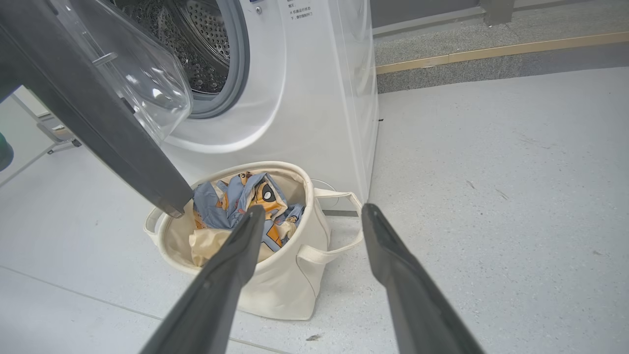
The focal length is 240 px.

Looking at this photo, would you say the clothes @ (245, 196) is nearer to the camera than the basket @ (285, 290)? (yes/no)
no

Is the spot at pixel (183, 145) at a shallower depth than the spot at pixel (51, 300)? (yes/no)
yes

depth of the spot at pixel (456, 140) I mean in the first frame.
about 28.5 inches

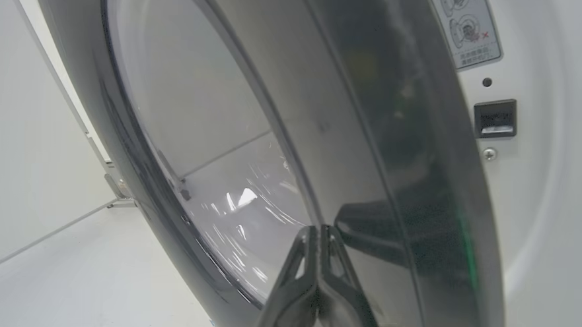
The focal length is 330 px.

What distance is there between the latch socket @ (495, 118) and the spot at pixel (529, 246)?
about 3.1 inches

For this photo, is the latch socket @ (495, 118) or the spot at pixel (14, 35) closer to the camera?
the latch socket @ (495, 118)

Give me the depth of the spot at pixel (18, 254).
about 75.2 inches

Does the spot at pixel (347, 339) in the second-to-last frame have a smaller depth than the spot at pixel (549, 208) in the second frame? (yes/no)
no

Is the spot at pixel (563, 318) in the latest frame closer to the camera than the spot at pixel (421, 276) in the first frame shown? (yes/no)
no

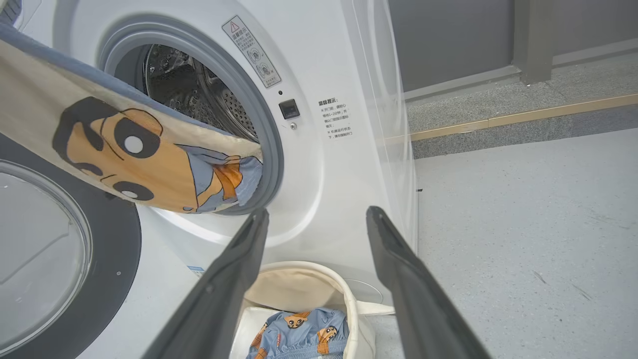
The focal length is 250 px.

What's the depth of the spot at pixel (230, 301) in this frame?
about 2.7 inches

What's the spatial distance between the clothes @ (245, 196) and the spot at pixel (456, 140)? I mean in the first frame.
about 24.8 inches

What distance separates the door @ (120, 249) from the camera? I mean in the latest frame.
about 19.0 inches

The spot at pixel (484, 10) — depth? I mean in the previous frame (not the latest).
about 6.3 inches

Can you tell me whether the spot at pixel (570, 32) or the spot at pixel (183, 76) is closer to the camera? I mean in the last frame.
the spot at pixel (183, 76)

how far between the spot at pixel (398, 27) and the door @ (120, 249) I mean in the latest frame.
about 47.8 inches

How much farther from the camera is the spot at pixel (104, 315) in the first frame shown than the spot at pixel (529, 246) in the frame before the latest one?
16.6 inches

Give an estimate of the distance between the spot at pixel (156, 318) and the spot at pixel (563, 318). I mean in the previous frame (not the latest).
about 39.6 inches

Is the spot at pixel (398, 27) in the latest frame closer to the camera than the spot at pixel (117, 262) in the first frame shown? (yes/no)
no

